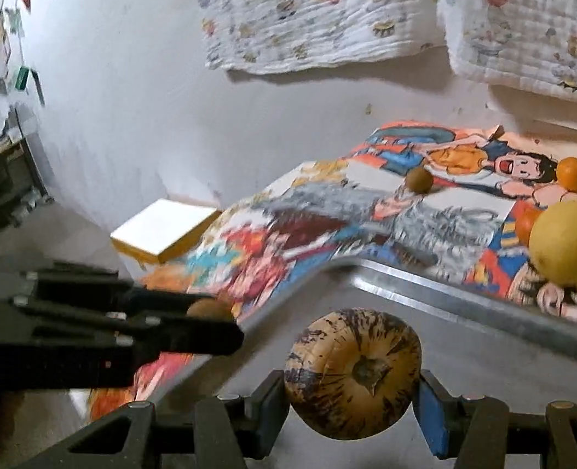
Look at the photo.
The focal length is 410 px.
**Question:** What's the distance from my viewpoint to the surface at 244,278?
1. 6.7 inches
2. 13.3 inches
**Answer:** 2

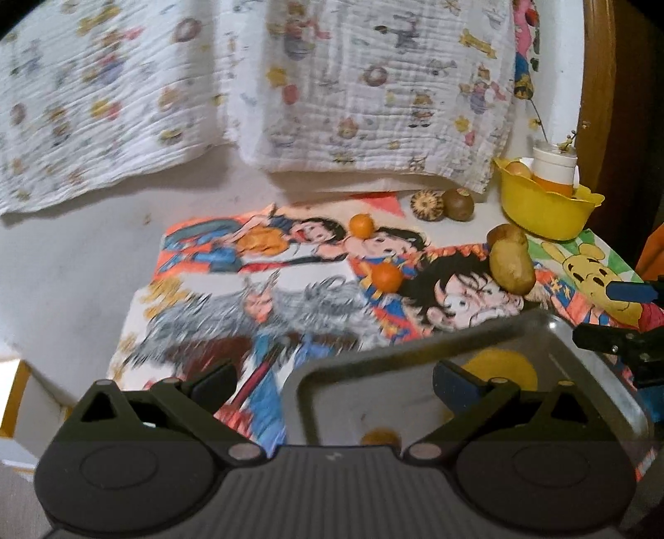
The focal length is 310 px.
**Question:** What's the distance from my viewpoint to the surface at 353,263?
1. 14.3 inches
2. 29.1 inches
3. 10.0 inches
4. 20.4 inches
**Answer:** 1

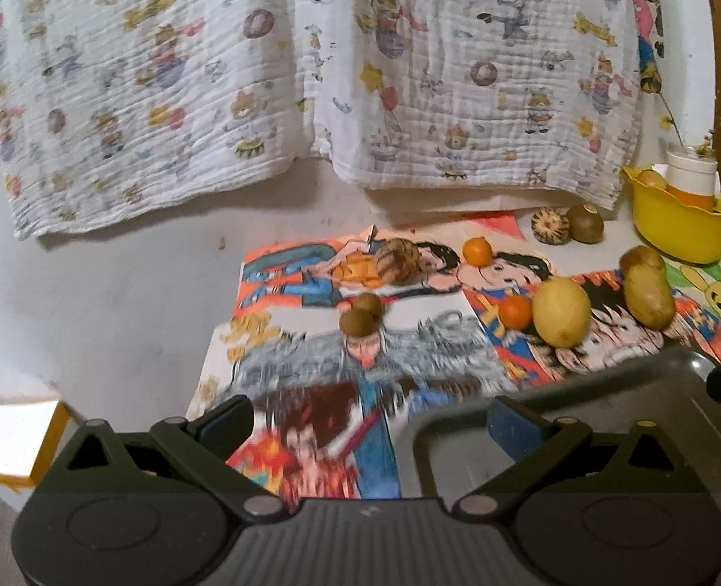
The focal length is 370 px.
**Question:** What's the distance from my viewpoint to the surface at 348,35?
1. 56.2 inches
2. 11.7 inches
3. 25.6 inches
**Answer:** 2

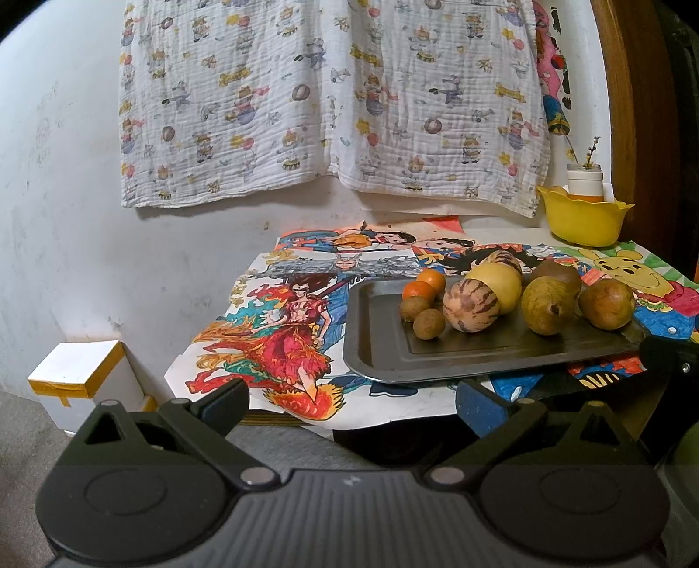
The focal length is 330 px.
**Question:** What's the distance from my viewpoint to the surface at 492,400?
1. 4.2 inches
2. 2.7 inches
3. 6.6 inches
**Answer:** 1

